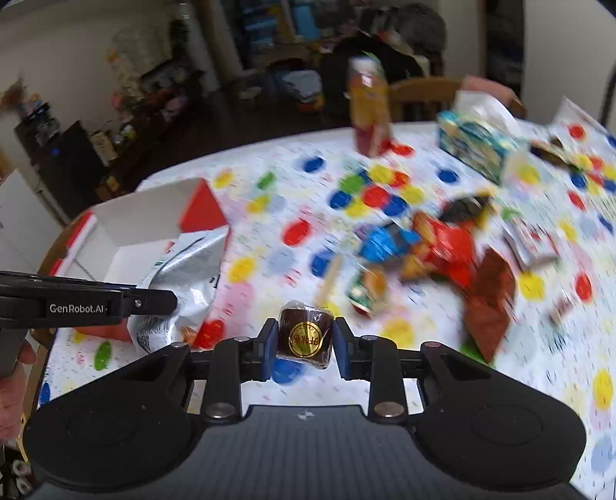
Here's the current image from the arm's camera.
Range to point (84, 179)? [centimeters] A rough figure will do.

177 cm

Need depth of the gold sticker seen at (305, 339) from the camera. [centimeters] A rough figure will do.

14 cm

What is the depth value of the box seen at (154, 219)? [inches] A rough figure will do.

18 in

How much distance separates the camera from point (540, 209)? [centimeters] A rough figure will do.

34 cm

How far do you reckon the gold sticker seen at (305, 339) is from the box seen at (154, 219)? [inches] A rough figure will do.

16 in

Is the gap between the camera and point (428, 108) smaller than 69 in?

yep

